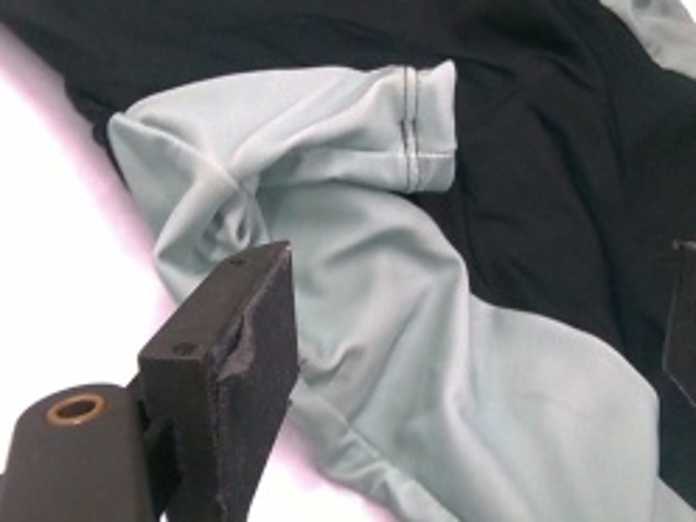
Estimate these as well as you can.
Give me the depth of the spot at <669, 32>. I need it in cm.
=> 29.0 cm
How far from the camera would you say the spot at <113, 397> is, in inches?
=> 3.0 in
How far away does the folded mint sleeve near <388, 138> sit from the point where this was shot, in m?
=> 0.164 m
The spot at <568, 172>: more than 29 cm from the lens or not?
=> no
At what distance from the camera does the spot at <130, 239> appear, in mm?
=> 192 mm
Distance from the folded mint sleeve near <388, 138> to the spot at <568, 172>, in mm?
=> 94 mm
